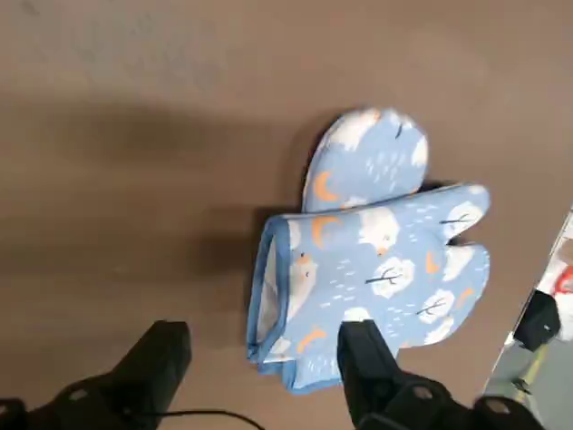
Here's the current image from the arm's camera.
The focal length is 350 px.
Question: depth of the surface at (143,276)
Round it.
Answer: The surface at (143,276) sits about 0.25 m away.

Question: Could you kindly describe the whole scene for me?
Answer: Blue oven mitts printed with white bears, trees and orange moons lie on a brown surface. Two black gripper fingers reach in from the bottom of the view, with a thin black cable between them. A few other items, including something black and something red, are partly visible at the right edge.

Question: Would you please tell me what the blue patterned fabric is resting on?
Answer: It is resting on a plain brown, flat surface.

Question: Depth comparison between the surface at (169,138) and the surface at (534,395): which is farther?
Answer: It's the surface at (534,395).

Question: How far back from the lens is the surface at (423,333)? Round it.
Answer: About 0.34 m from the camera.

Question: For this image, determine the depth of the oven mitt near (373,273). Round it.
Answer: About 0.28 m.

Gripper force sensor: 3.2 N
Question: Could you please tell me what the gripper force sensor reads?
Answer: 3.2 N

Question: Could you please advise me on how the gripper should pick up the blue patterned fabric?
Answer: Pinch a fold of the soft fabric between the fingers and lift it gently, since it will bend and shift as it is raised.

